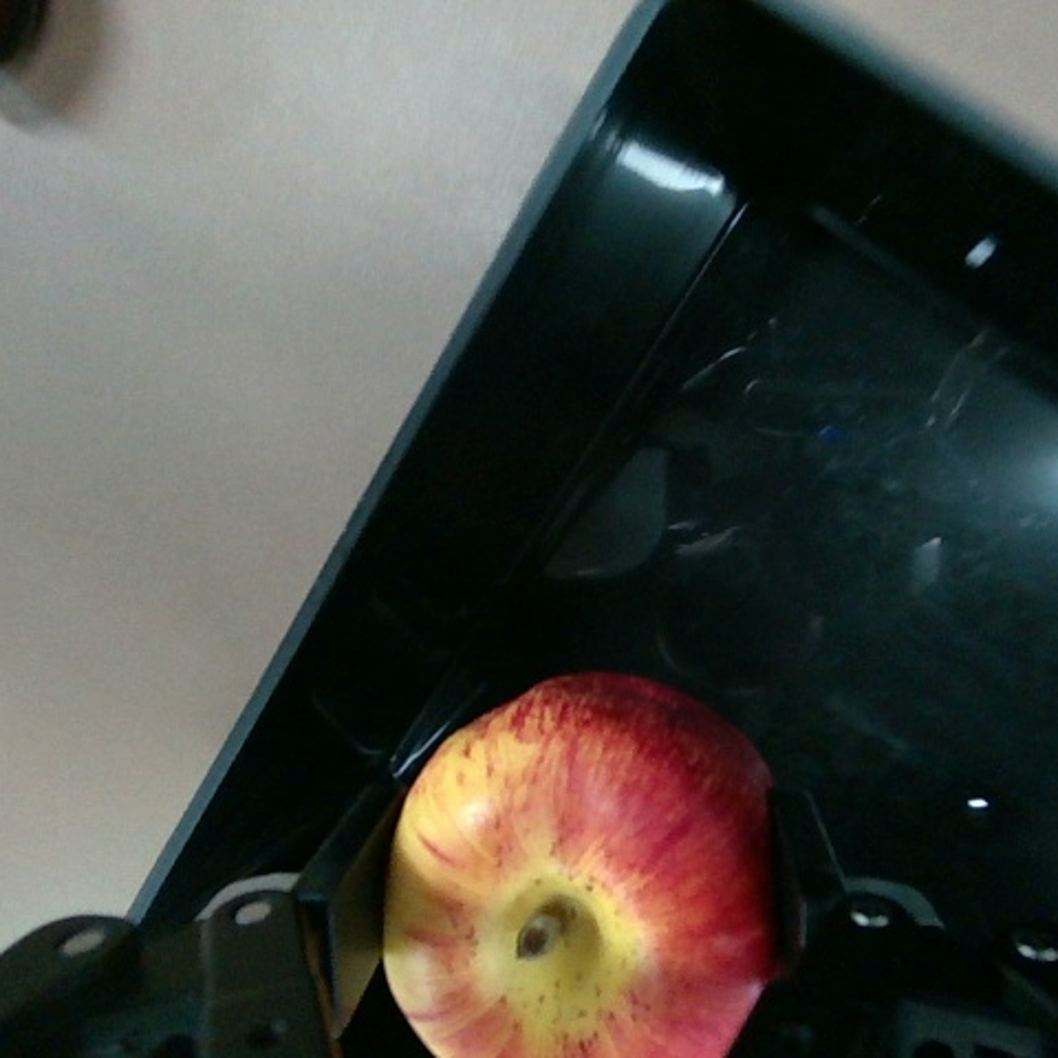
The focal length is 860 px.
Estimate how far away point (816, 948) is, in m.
0.109
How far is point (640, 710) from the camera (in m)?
0.151
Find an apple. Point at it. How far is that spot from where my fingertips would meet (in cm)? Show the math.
Where the fingertips would meet: at (586, 861), depth ≈ 16.4 cm
Apple: at (580, 882), depth ≈ 13.2 cm
Ahead = object depth - fingertip depth = 13.2 - 16.4 = -3.2 cm
Right of the fingertips ≈ 0.1 cm
Down from the fingertips ≈ -0.9 cm
Straight-line distance = √(ahead² + right² + down²) = √((-3.2)² + 0.1² + (-0.9)²) = 3.3 cm
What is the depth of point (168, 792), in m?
0.312
